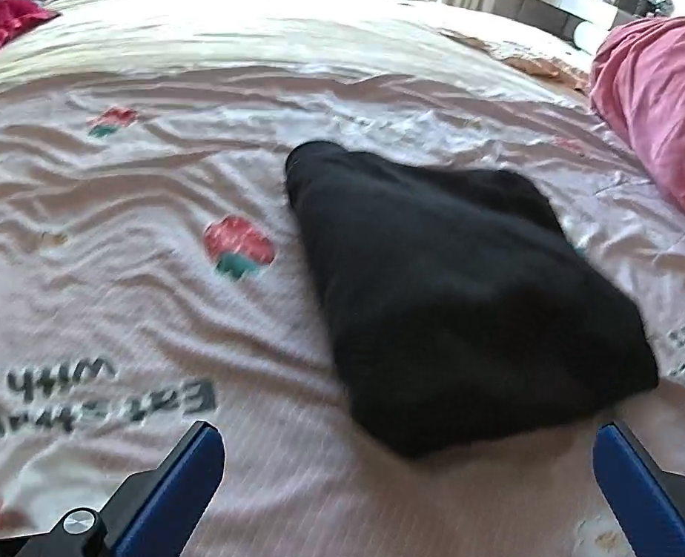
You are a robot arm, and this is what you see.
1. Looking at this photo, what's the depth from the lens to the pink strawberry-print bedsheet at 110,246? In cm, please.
The depth is 31.7 cm.
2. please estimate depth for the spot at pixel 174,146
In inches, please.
16.9 in, roughly.
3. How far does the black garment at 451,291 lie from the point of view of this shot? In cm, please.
About 22.4 cm.
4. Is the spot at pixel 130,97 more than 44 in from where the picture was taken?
No.
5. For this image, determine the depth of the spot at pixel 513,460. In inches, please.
Looks like 8.4 in.
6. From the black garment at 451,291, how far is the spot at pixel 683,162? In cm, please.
About 49.3 cm.
